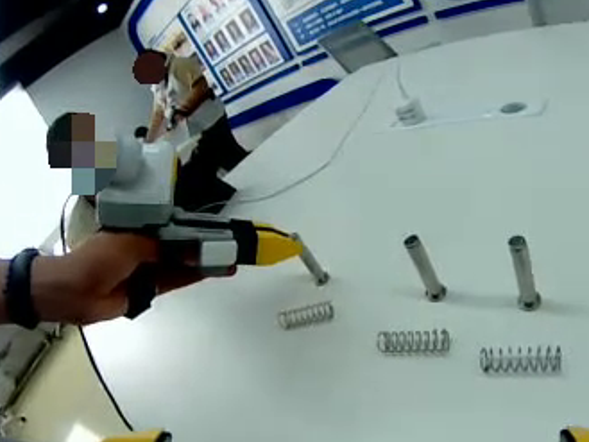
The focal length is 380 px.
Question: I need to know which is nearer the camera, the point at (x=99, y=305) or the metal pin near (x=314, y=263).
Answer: The point at (x=99, y=305)

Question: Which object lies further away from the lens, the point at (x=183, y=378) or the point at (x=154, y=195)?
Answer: The point at (x=183, y=378)

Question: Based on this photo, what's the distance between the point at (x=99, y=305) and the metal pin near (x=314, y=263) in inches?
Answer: 7.8 inches

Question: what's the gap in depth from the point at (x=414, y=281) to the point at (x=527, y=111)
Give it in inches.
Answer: 4.9 inches

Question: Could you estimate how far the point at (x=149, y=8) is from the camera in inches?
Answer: 142.3 inches

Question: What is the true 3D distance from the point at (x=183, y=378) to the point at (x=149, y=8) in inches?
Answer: 175.9 inches

